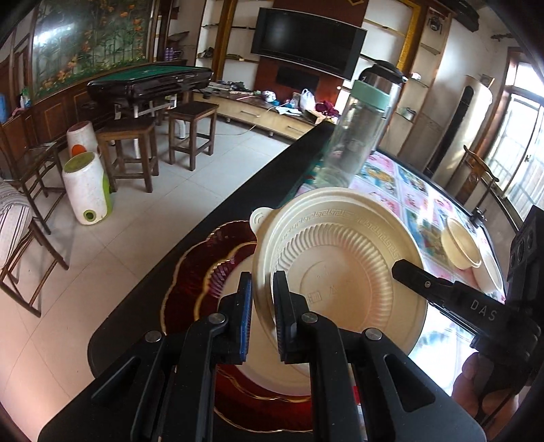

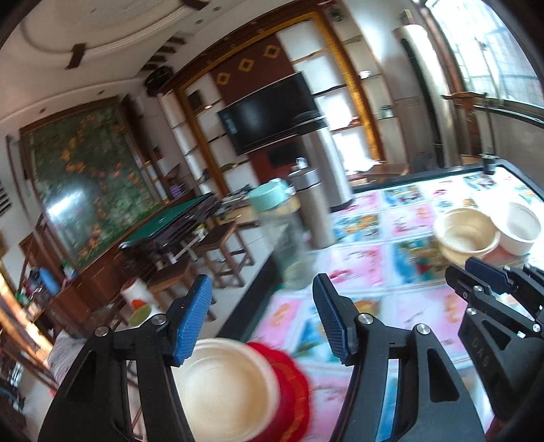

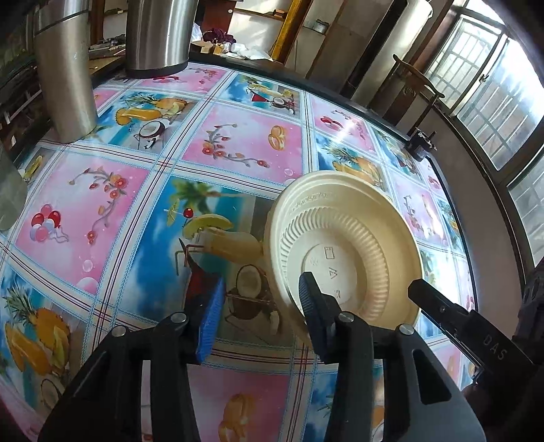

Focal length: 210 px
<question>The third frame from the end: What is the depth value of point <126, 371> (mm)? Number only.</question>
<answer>47</answer>
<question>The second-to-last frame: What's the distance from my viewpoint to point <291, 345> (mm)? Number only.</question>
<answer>283</answer>
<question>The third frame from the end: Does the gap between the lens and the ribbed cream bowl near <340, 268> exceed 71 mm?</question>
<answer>yes</answer>
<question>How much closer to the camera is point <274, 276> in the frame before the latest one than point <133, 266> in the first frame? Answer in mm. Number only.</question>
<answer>465</answer>
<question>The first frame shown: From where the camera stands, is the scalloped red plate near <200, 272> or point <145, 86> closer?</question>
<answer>scalloped red plate near <200, 272></answer>
